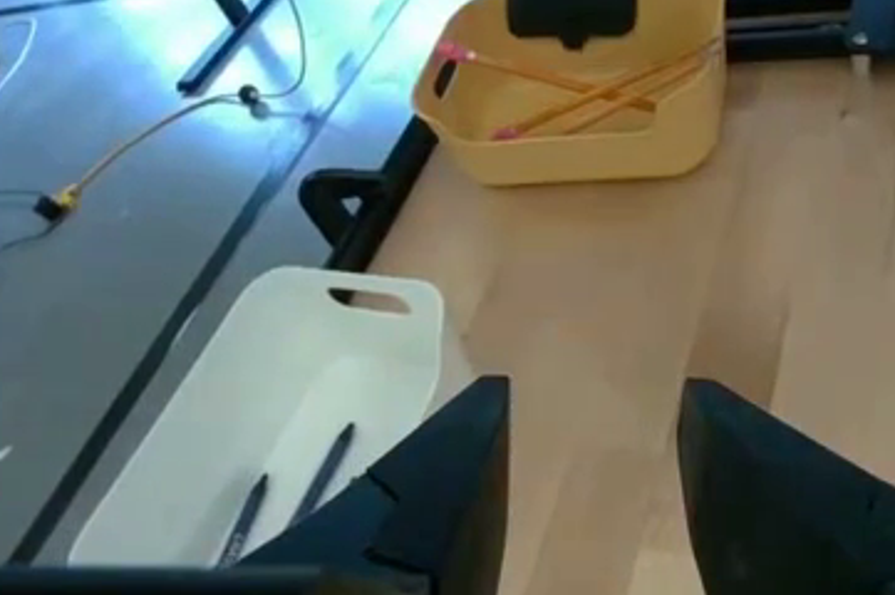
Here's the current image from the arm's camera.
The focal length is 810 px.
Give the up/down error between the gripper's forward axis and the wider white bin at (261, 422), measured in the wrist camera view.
19.0 cm down.
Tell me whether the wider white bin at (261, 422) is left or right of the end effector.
Left.
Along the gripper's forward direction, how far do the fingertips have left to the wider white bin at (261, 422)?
32.7 cm.
